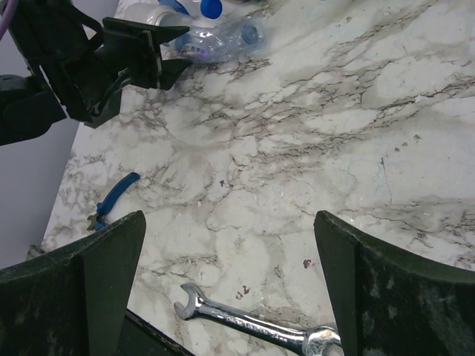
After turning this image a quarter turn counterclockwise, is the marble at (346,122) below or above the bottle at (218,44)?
above
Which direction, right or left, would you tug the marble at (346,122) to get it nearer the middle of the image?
left
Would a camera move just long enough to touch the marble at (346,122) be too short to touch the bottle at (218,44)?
yes
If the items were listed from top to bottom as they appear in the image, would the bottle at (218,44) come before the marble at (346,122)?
yes
